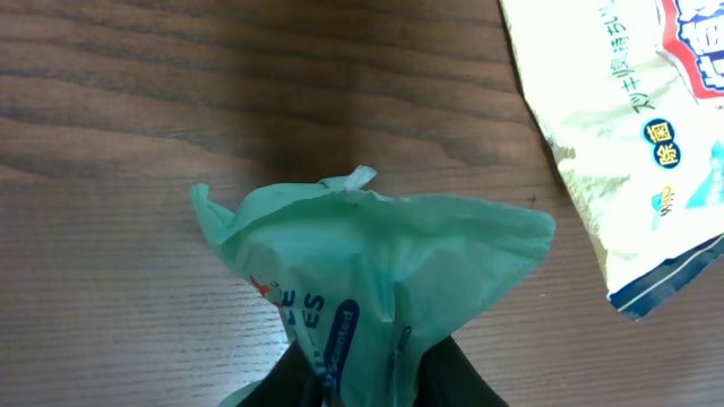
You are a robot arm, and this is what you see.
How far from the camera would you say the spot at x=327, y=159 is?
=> 15.9cm from the camera.
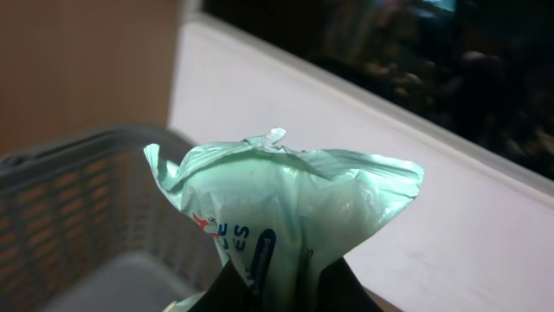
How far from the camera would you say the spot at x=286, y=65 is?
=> 51.5cm from the camera.
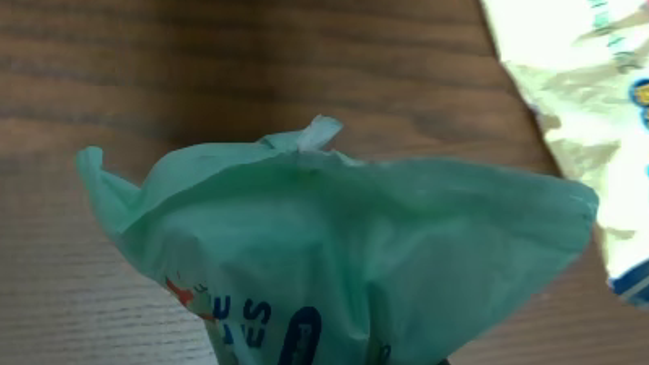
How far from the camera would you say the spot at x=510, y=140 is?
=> 21.7cm from the camera.
